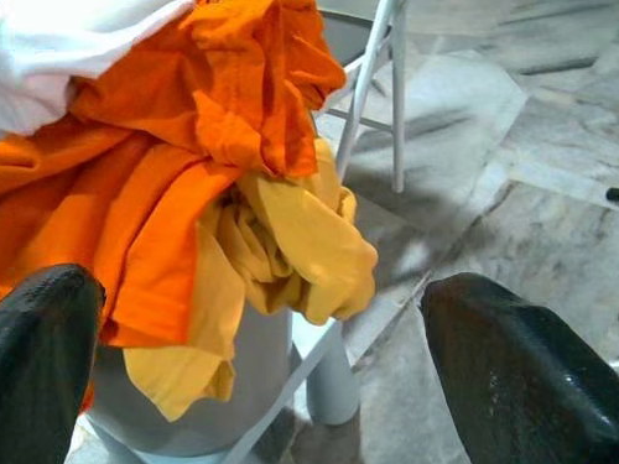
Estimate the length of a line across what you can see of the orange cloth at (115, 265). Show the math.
Physical span ≈ 13.4 cm
Opposite edges: (26, 139), (170, 343)
Apparent span = √((170 - 26)² + (343 - 139)²) = 250 px
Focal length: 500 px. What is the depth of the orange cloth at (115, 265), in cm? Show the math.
Depth = focal length · physical span / apparent span = 500 · 13.4 / 250 = 26.8 cm
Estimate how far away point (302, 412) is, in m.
0.852
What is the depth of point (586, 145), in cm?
117.5
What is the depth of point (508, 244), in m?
1.029
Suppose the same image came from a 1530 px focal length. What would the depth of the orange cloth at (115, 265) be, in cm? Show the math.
Depth = focal length · physical span / apparent span = 1530 · 13.4 / 250 = 82.0 cm
